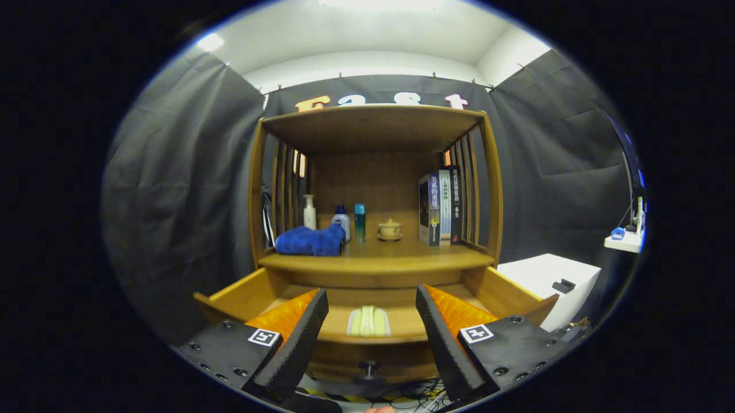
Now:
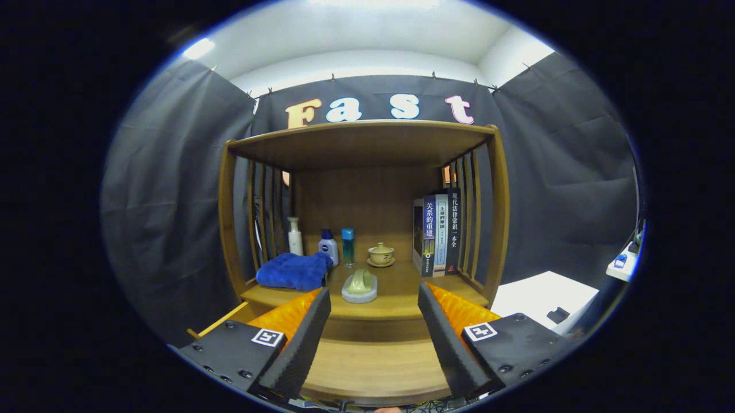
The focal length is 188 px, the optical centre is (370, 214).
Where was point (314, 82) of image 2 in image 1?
[322, 80]
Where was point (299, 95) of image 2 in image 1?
[308, 92]
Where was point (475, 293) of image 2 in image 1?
[479, 255]
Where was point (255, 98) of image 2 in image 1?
[264, 95]
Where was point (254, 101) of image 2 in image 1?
[263, 97]
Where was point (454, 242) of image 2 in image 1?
[457, 213]
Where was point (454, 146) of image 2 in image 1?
[452, 129]
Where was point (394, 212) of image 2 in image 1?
[401, 192]
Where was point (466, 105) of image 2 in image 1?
[464, 103]
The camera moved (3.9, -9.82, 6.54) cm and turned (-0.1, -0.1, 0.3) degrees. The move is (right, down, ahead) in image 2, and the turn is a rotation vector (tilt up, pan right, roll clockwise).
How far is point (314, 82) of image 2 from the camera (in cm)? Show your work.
In image 1: (322, 80)
Lens distortion: too large to triangulate
Depth by eye ≈ 128.5 cm
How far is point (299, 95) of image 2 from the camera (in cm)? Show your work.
In image 1: (308, 92)
Lens distortion: too large to triangulate
Depth by eye ≈ 128.9 cm
